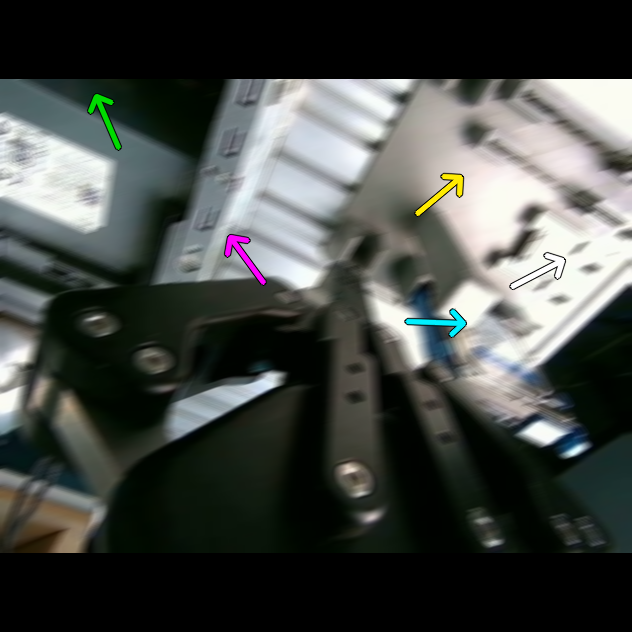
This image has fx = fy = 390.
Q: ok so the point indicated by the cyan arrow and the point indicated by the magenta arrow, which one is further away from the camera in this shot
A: point indicated by the magenta arrow
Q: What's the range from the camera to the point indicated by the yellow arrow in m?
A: 0.329
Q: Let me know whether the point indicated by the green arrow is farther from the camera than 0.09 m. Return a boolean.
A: true
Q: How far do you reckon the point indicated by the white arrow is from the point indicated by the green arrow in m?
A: 0.378
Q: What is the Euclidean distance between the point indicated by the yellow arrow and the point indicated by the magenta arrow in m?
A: 0.202
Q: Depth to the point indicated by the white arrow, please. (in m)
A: 0.355
